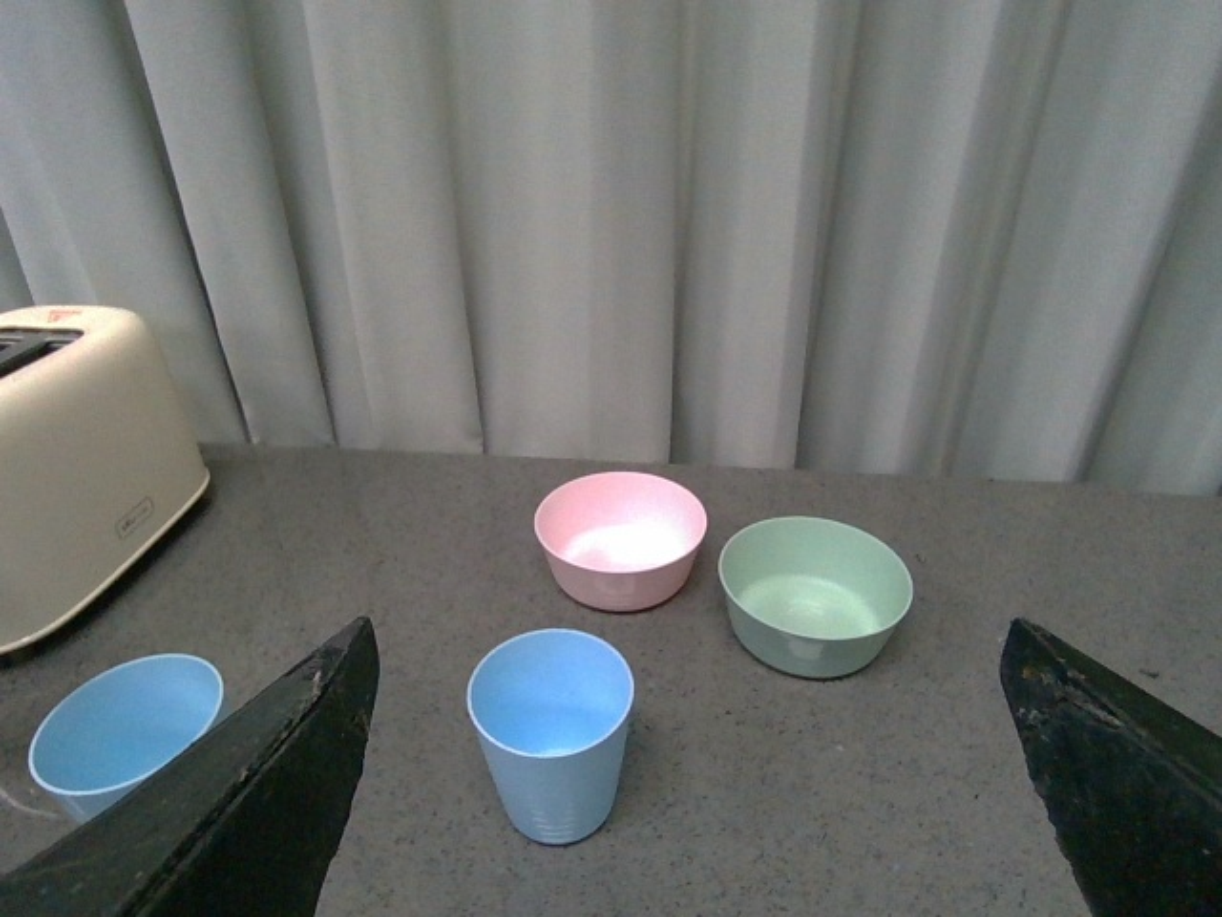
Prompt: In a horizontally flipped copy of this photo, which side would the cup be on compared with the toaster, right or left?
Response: left

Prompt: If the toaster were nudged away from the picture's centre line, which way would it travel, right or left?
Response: left

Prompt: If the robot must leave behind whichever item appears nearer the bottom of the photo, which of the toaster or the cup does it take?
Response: the toaster

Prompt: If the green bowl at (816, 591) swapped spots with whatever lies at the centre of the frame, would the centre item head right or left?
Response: right

